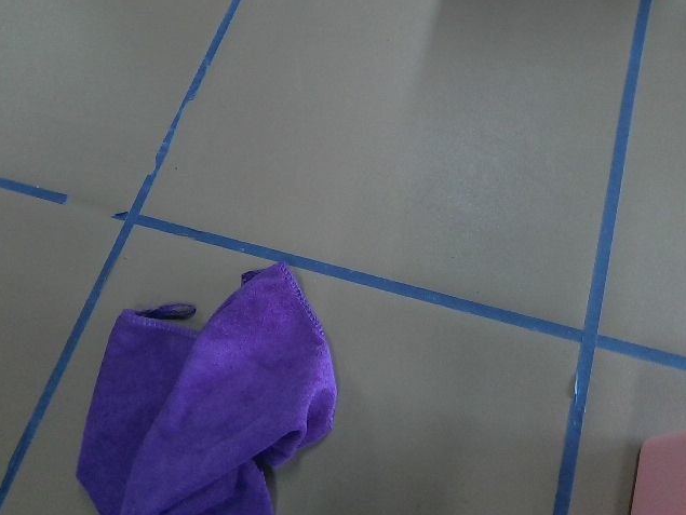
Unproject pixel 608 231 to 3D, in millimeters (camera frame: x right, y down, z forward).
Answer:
(215, -21, 404)

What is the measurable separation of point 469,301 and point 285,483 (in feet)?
0.646

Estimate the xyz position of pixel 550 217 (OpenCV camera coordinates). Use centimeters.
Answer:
(17.2, -3.3, 41.3)

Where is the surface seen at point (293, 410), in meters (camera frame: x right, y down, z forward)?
(-0.034, 0.106, 0.345)

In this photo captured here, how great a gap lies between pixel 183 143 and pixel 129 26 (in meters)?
0.170

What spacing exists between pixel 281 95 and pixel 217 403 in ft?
0.955

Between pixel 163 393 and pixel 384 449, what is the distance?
17.6 cm

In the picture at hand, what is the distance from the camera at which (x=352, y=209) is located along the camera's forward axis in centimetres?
43.7

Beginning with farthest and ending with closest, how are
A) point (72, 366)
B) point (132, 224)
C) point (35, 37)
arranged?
point (35, 37) > point (132, 224) > point (72, 366)

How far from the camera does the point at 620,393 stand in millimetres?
363

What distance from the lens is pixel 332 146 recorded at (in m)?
0.460

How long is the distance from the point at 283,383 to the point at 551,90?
34.9 cm

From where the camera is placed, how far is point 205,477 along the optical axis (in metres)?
0.339

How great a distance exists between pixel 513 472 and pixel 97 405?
320 mm

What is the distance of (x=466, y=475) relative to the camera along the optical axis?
357 mm

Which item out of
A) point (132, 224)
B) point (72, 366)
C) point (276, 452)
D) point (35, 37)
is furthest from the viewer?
point (35, 37)

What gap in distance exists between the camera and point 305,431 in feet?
1.139

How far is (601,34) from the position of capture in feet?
1.530

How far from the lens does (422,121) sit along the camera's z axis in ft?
1.501

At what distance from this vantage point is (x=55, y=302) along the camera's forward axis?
44.1 cm

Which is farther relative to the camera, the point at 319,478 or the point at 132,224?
the point at 132,224

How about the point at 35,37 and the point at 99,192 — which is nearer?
the point at 99,192
